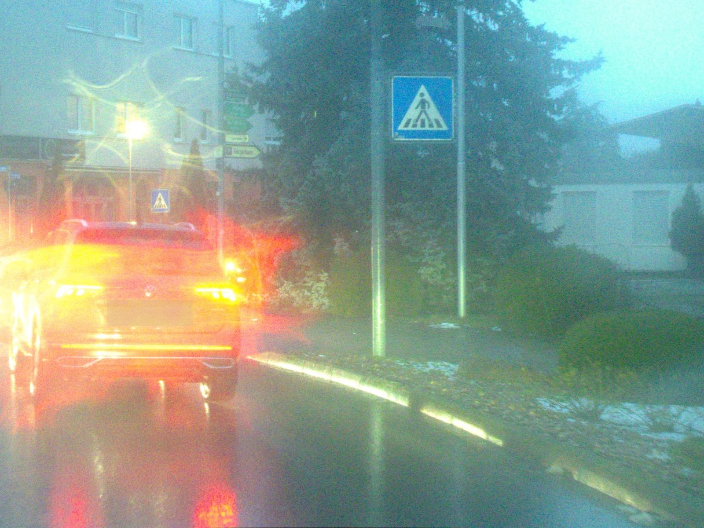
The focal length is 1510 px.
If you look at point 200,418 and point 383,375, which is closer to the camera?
point 200,418

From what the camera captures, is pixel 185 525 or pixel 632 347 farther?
pixel 632 347

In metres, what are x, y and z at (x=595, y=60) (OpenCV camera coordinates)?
(4.92, -4.09, 30.60)

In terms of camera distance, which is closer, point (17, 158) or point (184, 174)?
point (17, 158)

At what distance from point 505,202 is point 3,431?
60.6 ft

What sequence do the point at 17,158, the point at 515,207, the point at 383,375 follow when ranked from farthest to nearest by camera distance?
the point at 17,158 > the point at 515,207 > the point at 383,375

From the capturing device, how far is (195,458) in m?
12.5

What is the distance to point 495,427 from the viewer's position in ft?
38.3

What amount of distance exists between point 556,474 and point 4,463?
367 centimetres

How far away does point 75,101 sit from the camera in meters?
49.9

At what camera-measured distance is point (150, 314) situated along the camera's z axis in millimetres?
12551

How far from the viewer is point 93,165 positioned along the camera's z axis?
51099 mm

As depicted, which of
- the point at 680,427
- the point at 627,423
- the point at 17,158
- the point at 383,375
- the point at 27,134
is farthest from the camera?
the point at 27,134

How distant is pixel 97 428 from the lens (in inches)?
485

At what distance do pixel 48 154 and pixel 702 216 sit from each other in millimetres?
20997

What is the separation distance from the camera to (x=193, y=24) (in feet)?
190

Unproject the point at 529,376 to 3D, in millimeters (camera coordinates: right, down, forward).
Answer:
(1832, 1160, 15637)

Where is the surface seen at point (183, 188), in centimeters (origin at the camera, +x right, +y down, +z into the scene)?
(-555, -248, 4966)

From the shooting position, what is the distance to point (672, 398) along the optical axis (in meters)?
12.2

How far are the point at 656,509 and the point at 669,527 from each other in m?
0.33

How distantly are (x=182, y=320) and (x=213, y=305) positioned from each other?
0.96ft

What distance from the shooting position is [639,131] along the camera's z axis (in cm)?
3730

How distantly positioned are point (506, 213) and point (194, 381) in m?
17.9
